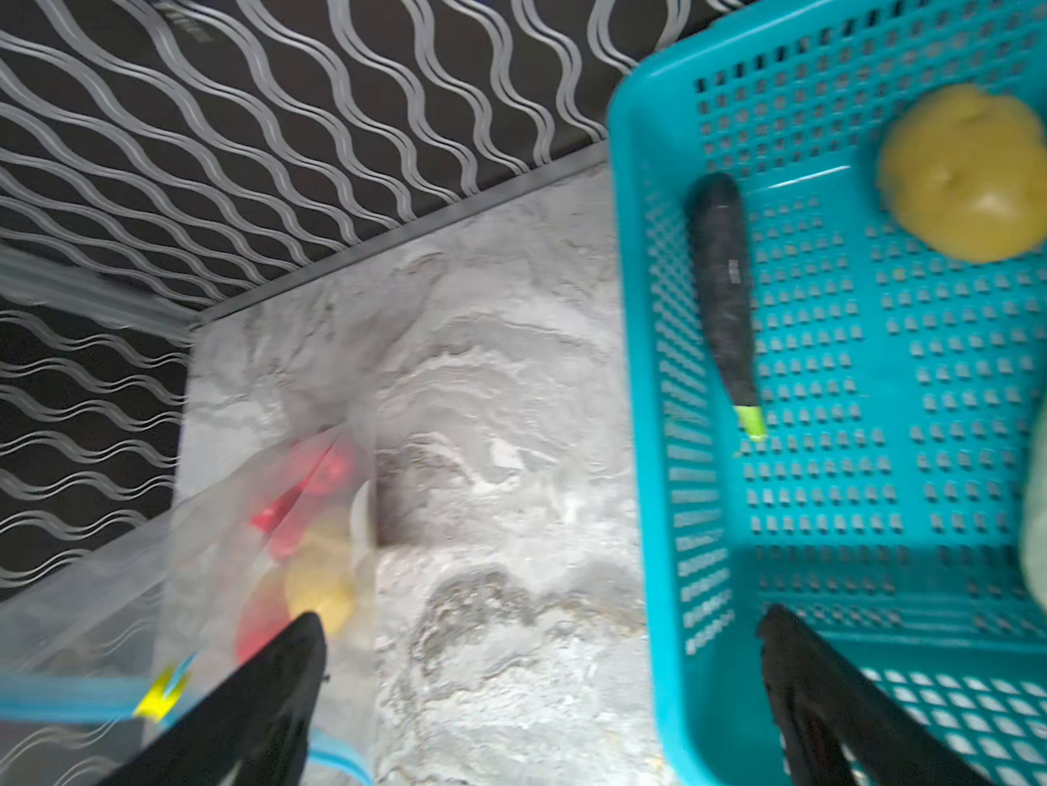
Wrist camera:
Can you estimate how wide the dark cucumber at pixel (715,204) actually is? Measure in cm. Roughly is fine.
3 cm
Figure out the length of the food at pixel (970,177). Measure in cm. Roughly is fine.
9 cm
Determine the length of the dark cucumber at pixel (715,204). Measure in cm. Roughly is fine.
16 cm
